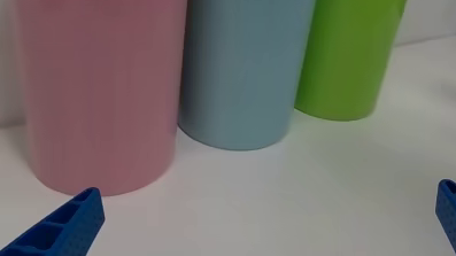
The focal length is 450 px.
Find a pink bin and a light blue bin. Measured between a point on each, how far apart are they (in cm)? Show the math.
Pink bin: pixel (99, 56), depth ≈ 38.2 cm
Light blue bin: pixel (249, 38), depth ≈ 47.8 cm
Gap across the image ≈ 12.5 cm
Depth gap = 47.8 − 38.2 = 9.6 cm
Distance = √(gap across the image² + depth gap²) = √(12.5² + 9.6²) = 15.8 cm
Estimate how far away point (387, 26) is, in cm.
59.6
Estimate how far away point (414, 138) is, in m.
0.61
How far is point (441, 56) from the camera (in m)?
0.91
